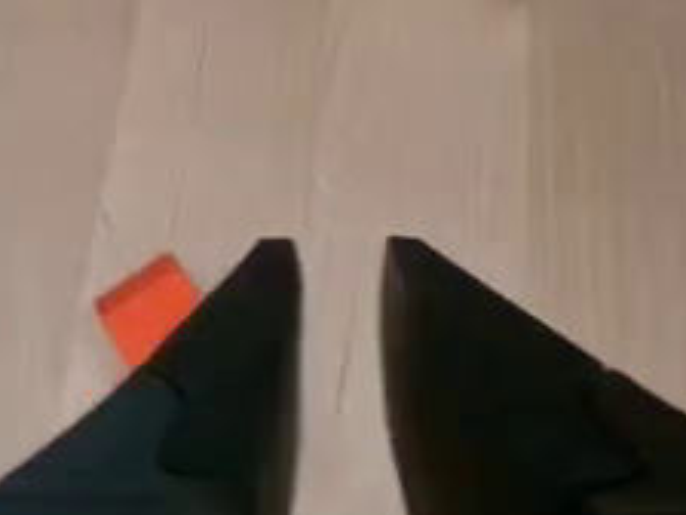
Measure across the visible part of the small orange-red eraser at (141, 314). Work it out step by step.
Physical size ~ 2.1 cm
Opposite edges: (110, 337), (191, 281)
Size in the image = sqrt((191 - 110)**2 + (337 - 281)**2) = 98 px
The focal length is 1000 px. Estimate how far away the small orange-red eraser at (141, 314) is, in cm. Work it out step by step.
Depth = focal length * physical size / size in the image = 1000 * 2.1 / 98 = 21.4 cm
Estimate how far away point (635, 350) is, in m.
0.20
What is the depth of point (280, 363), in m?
0.08
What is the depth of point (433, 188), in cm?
21.8
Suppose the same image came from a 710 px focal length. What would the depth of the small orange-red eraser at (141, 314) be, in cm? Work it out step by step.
Depth = focal length * physical size / size in the image = 710 * 2.1 / 98 = 15.2 cm
